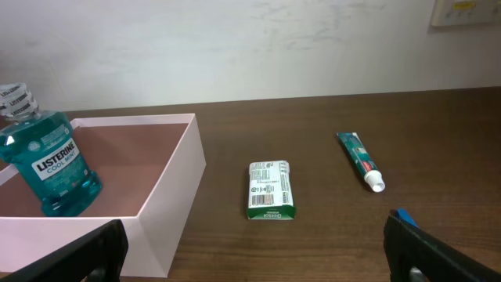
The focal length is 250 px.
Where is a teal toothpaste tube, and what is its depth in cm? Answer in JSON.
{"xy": [348, 137], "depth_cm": 42.0}
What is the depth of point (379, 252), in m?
0.260
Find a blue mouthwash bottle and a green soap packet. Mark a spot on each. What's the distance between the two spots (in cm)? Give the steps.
Blue mouthwash bottle: at (39, 148), depth ~ 29.0 cm
Green soap packet: at (270, 206), depth ~ 29.1 cm
Gap across the image ~ 27.4 cm
Depth gap = 29.1 - 29.0 = 0.1 cm
Total distance = sqrt(gap across the image**2 + depth gap**2) = sqrt(27.4**2 + 0.1**2) = 27.4 cm
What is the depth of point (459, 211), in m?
0.296
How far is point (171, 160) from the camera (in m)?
0.275
